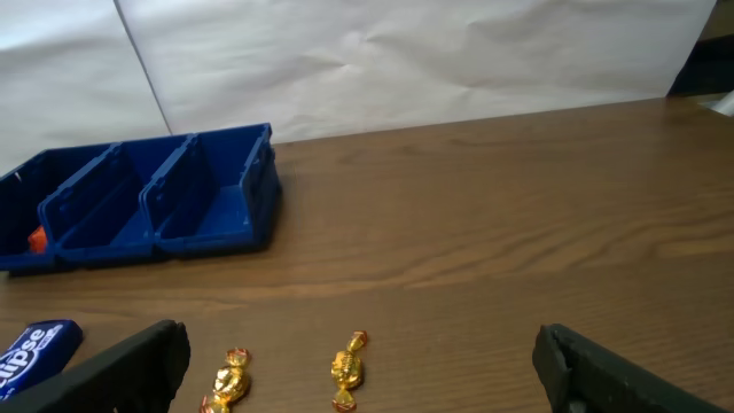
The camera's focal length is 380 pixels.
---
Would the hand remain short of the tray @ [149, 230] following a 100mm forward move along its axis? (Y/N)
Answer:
Y
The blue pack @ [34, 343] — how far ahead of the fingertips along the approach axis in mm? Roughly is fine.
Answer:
124mm
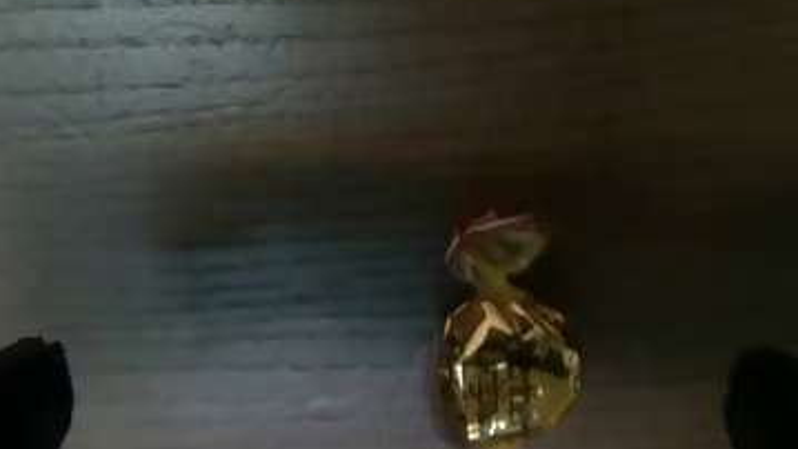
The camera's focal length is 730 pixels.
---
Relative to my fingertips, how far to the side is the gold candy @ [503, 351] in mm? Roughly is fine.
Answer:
right by 14mm
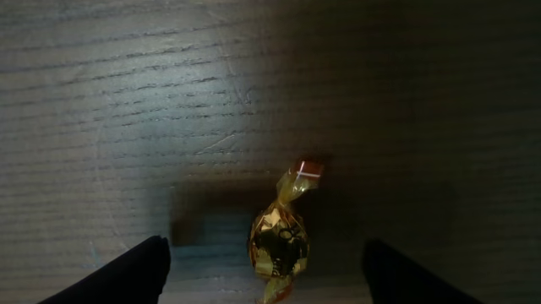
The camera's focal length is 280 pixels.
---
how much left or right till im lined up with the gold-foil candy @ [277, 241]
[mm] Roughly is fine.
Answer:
right by 3mm
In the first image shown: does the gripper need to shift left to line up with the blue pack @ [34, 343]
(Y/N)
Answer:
Y
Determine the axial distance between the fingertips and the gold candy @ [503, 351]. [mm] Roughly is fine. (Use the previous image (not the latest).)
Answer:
6mm
